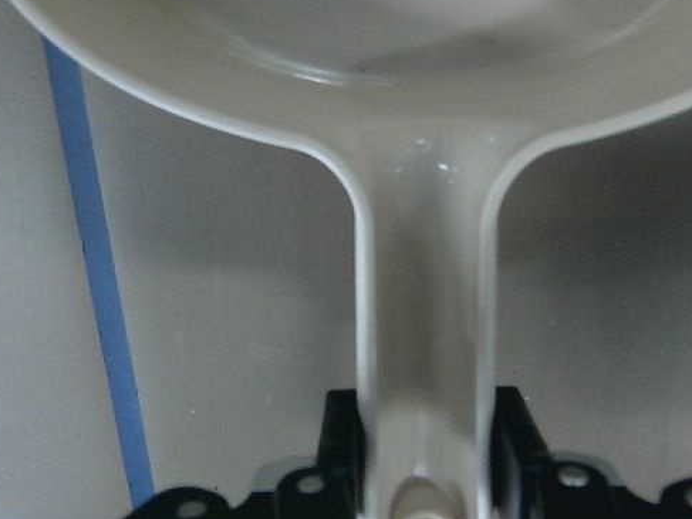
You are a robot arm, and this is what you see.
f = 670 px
Camera-wise, the spot at [439, 452] or the spot at [181, 434], which is closer?
a) the spot at [181, 434] b) the spot at [439, 452]
-> b
Q: distance between the spot at [641, 396] and the spot at [181, 434]?
a) 16.0 cm b) 25.0 cm c) 38.9 cm
-> a
Tell me the distance from the viewpoint to the spot at [299, 239].
a) 10.0 cm b) 21.4 cm c) 45.6 cm
-> b
Checking: how far is the spot at [226, 314] from my camera right now?
a) 22.4 cm b) 10.9 cm c) 5.3 cm d) 45.9 cm
-> a
